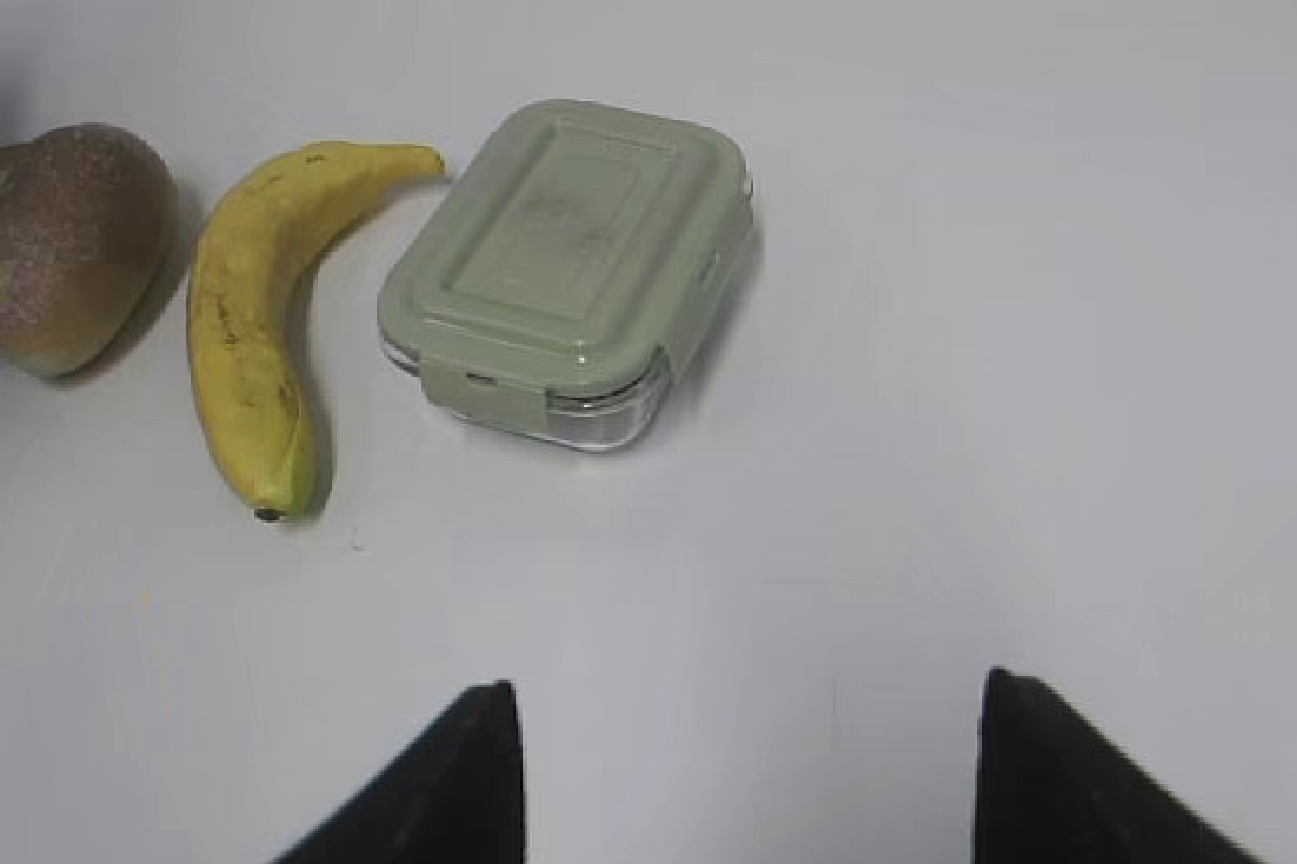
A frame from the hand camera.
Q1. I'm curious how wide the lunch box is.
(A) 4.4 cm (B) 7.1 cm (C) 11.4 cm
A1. (C)

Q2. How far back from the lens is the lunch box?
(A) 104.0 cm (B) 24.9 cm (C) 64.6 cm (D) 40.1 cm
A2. (D)

